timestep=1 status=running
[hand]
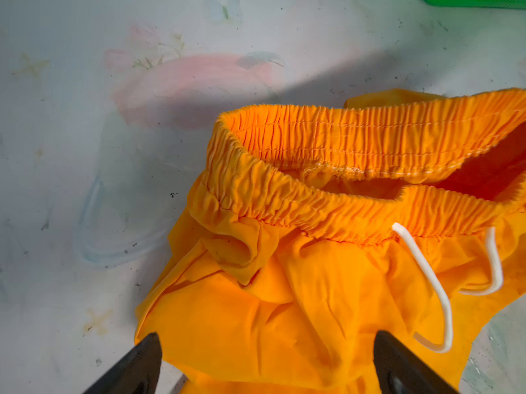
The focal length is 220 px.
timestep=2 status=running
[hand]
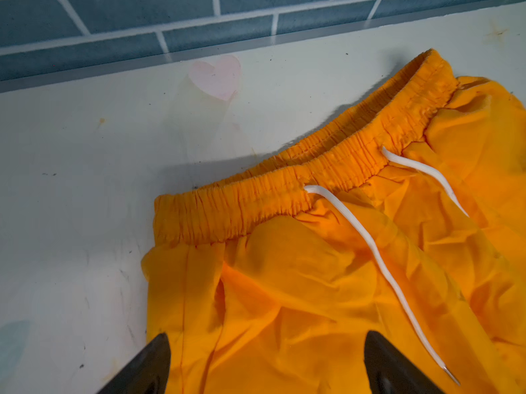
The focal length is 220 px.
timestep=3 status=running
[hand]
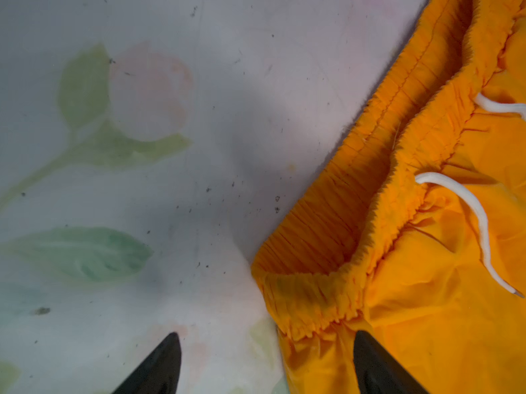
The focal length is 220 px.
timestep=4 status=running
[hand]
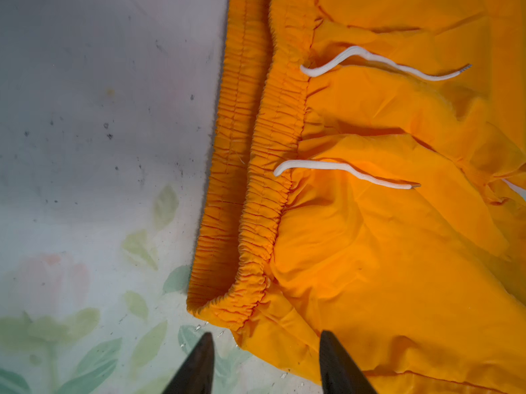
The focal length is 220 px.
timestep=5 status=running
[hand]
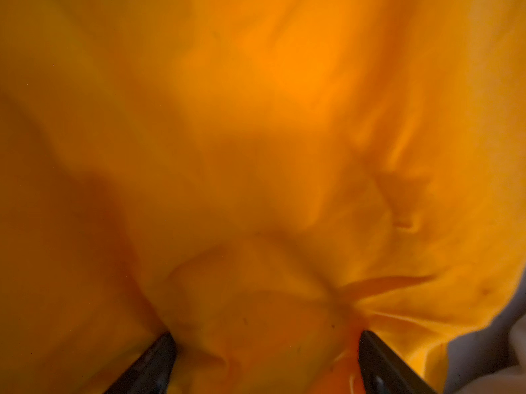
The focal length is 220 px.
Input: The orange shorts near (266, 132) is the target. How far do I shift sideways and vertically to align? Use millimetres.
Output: right by 1 millimetre / up by 76 millimetres
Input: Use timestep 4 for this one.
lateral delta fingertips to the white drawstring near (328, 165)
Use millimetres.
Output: right by 52 millimetres
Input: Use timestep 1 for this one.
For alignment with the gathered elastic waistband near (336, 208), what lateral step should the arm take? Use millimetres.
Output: right by 43 millimetres
